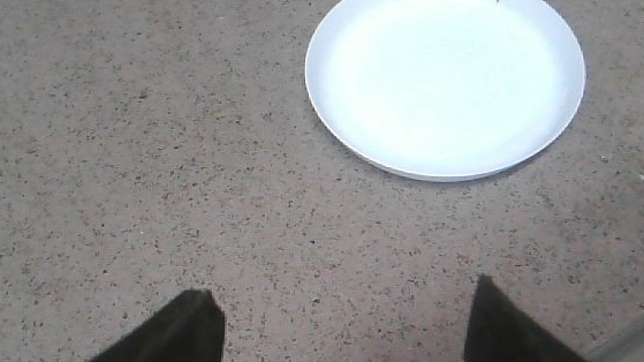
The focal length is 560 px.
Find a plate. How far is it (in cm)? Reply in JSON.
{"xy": [446, 73], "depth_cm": 39.3}
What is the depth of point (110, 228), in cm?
35.2
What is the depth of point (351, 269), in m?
0.329
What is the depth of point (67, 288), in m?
0.333
